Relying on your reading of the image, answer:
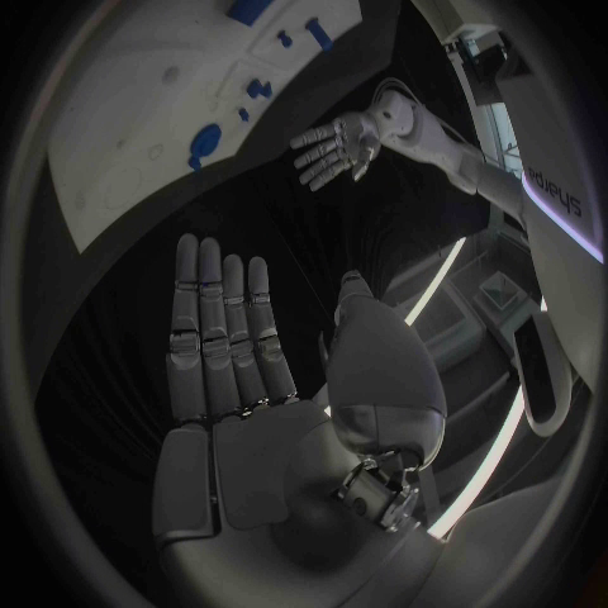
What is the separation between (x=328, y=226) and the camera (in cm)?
106.2

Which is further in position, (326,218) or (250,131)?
(326,218)

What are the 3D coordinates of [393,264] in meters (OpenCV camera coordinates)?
(0.853, -0.293, 1.408)

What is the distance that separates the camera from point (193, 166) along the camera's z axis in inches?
10.10

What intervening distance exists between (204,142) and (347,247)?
1054 millimetres

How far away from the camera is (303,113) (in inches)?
15.92

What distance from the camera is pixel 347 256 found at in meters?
1.19

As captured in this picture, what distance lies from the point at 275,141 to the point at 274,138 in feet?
0.08

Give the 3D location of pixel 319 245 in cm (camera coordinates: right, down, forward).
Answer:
(12.9, -30.9, 108.5)

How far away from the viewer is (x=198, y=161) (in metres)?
0.26

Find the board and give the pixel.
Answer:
(126, 152)

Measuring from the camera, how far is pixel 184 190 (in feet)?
1.07

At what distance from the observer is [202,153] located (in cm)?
24.4

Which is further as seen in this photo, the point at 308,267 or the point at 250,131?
the point at 308,267

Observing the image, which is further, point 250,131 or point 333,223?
point 333,223

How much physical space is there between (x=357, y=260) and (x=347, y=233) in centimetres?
21.0

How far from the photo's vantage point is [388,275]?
57.47 inches

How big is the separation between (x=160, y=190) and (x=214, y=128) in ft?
0.49
